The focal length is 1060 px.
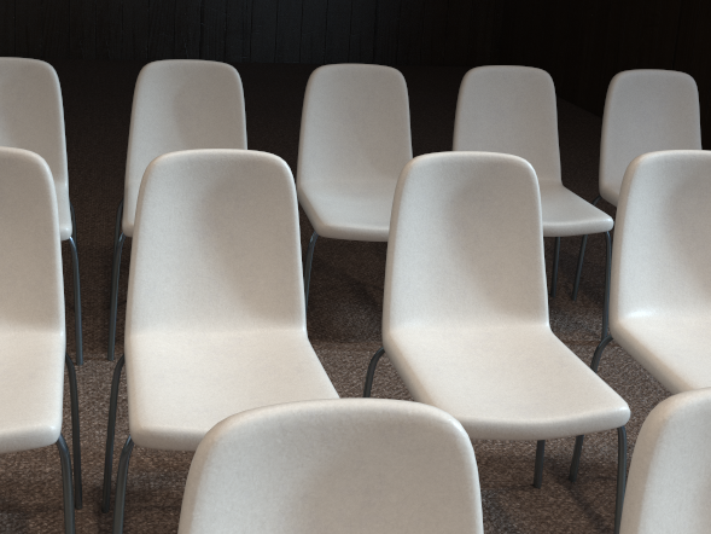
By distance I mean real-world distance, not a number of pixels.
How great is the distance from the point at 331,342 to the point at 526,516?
107 cm

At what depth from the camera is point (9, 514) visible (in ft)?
8.67

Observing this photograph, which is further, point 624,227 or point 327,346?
point 327,346

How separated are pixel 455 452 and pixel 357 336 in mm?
2358

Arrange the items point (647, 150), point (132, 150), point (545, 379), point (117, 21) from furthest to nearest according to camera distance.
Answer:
point (117, 21)
point (647, 150)
point (132, 150)
point (545, 379)

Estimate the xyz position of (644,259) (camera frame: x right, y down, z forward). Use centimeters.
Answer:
(75, -3, 285)

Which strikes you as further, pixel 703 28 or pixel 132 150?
pixel 703 28

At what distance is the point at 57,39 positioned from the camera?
8.29 meters

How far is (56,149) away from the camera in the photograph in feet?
11.6

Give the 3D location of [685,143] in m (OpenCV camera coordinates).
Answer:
(1.27, -0.48, 4.14)

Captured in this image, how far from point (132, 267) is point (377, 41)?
6774 mm

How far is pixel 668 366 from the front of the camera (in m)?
2.59

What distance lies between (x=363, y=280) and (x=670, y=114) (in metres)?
1.35

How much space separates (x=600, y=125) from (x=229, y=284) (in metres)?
5.21

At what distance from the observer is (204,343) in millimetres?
2535

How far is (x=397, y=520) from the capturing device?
1.44m

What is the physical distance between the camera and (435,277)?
2.70 meters

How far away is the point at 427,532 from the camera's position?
144cm

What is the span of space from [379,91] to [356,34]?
5247mm

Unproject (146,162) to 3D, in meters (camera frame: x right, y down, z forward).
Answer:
(-0.73, -0.36, 3.64)

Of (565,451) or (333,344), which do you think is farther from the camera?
(333,344)

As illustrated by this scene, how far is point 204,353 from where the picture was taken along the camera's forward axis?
8.20ft

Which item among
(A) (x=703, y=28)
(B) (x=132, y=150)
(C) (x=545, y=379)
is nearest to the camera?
(C) (x=545, y=379)
